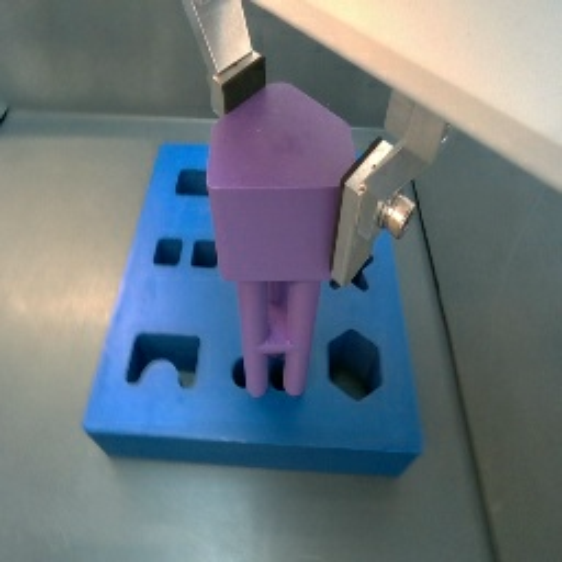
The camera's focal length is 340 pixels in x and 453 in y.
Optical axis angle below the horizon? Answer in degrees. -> 54 deg
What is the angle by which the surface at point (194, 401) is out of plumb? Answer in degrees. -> 90 deg
